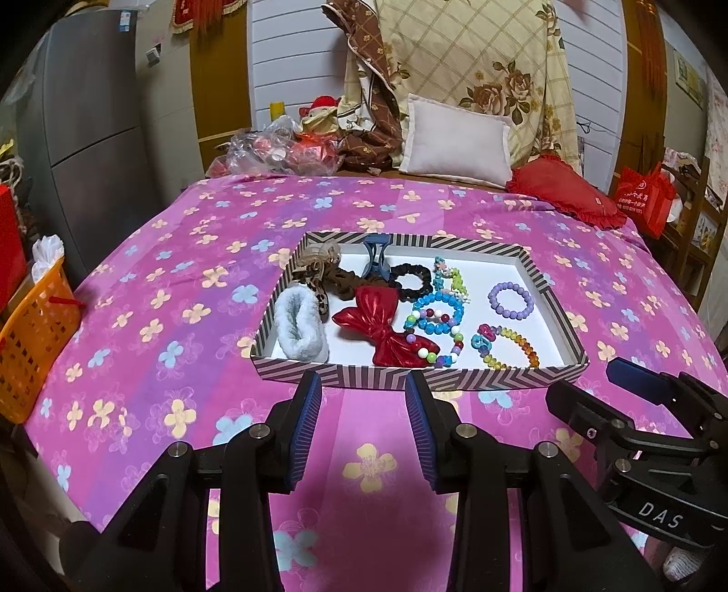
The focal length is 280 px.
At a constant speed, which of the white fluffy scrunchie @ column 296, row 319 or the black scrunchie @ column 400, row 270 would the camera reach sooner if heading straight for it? the white fluffy scrunchie
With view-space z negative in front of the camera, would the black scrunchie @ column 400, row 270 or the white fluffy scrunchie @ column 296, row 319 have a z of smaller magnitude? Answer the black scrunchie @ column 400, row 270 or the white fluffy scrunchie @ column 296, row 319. the white fluffy scrunchie
